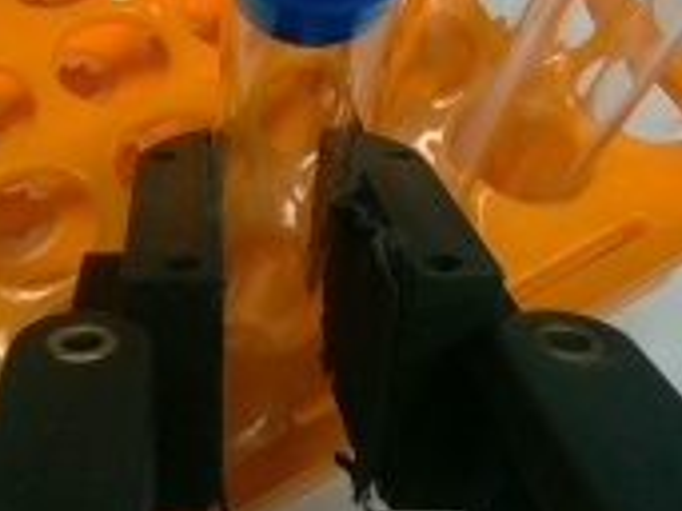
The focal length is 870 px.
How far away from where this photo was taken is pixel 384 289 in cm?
7.9

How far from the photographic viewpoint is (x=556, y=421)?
0.219 ft

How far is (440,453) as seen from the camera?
85mm

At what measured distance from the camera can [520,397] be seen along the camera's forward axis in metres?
0.071

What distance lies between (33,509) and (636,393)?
1.77 inches

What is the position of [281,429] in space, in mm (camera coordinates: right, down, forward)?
(-7, 18, 95)

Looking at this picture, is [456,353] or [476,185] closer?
[456,353]

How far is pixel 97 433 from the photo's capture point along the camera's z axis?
61mm

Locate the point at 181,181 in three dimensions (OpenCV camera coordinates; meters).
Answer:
(-0.017, -0.008, 0.091)

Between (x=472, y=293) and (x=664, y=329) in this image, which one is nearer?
(x=472, y=293)

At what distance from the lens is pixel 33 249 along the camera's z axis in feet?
0.373

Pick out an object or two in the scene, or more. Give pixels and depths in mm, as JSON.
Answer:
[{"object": "blue-capped tube", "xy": [297, 25], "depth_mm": 57}]

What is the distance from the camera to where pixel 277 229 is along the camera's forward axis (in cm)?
8.8

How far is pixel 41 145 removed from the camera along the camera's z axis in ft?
0.394

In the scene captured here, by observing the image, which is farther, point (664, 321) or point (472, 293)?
point (664, 321)

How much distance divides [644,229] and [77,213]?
0.259ft

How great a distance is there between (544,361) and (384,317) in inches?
0.55

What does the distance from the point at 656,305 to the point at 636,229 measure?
5.6 cm
